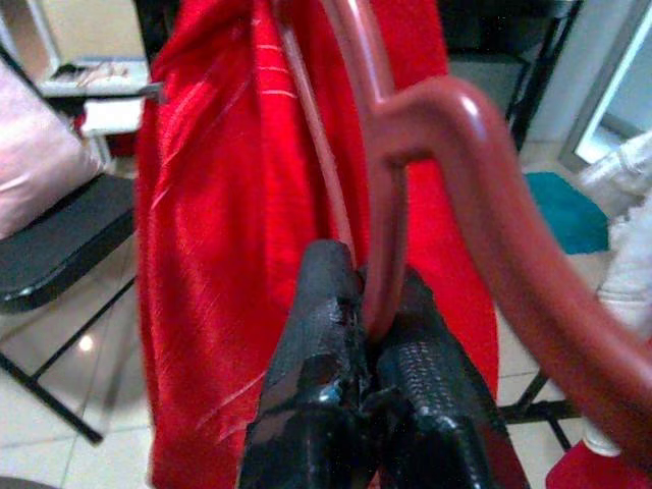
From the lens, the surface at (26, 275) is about 687 millimetres away.
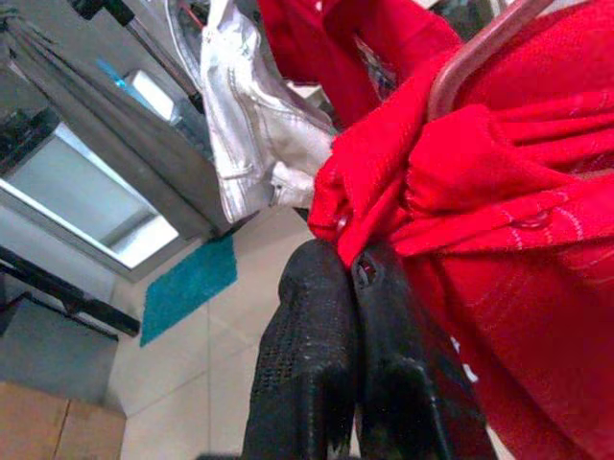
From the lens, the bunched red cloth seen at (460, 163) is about 79 millimetres away.
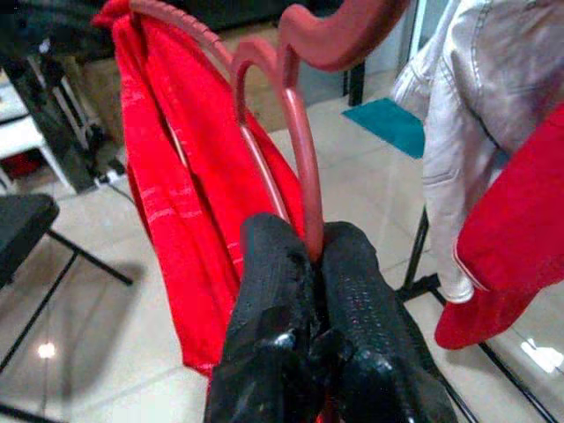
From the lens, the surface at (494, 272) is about 378 millimetres away.
